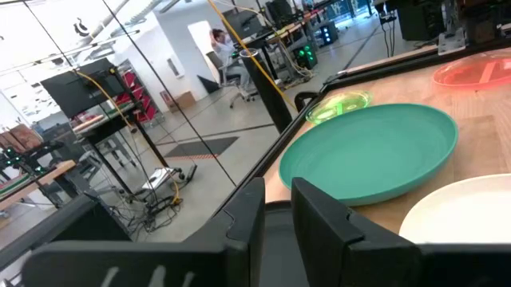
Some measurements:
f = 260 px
The dark green plate at (370,154) never gets reached by a sideways scan starting at the image centre if the scan goes which way, right or left?
Answer: left
After exchanging the two side halves of this picture, would the left half contain the part of the dark green plate at (370,154)?
Answer: yes
